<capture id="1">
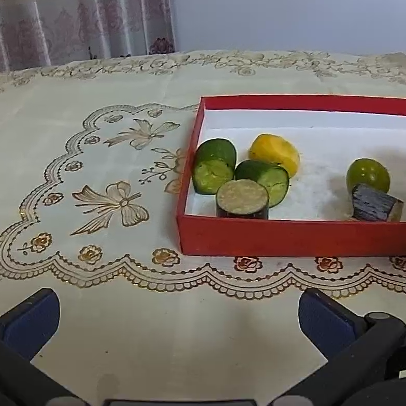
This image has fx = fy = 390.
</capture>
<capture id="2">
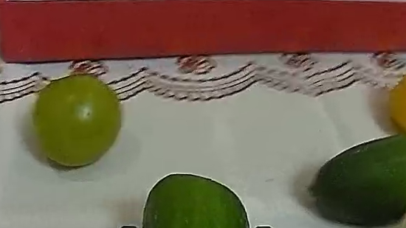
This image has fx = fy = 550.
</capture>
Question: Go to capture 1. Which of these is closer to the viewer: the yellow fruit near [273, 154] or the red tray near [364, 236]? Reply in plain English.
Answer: The red tray, I think.

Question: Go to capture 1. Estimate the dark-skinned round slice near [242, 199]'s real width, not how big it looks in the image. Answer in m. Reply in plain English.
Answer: Around 0.032 m across.

